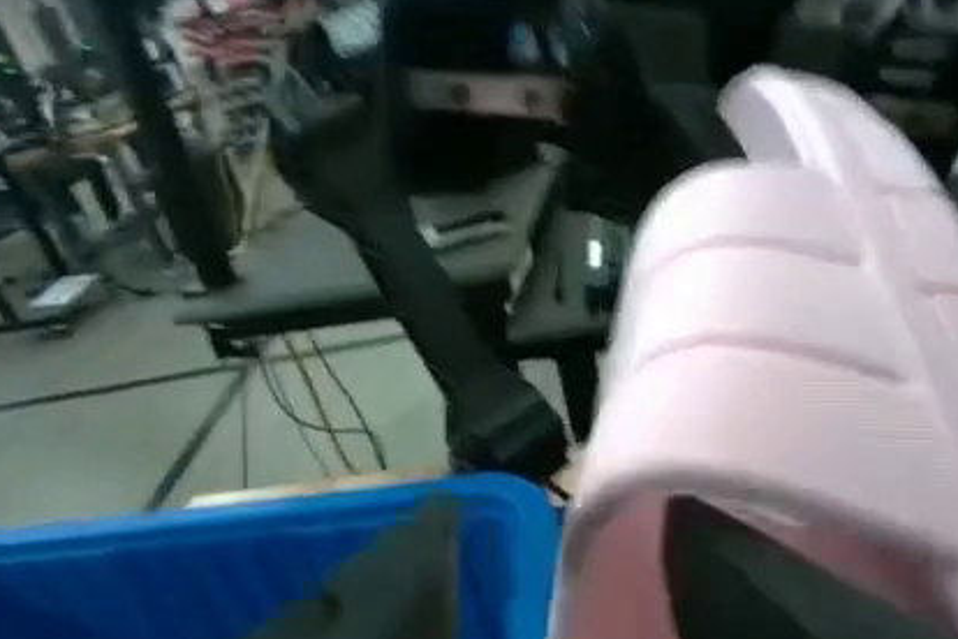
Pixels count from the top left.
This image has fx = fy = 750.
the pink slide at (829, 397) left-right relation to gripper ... right
